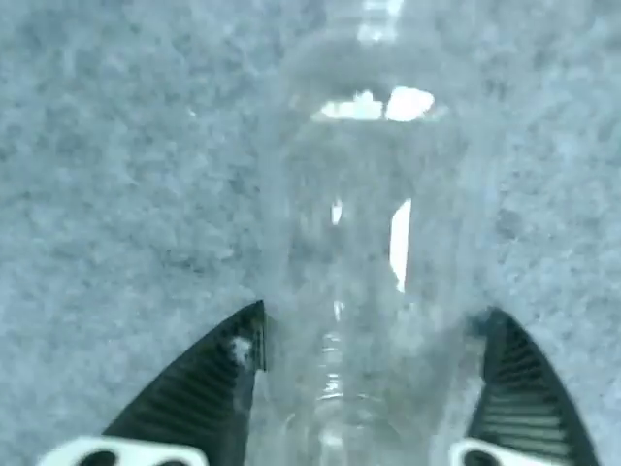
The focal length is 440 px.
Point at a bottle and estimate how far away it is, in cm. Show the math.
Location: (375, 172)
Opposite edges: (265, 232), (484, 232)
Apparent size = 484 − 265 = 219 px
Actual size ≈ 5.5 cm
Distance from the camera = focal length × actual size / apparent size = 440 × 5.5 / 219 = 11.1 cm
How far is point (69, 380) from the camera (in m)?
0.13
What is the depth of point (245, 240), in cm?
11.1
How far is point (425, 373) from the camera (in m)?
0.12
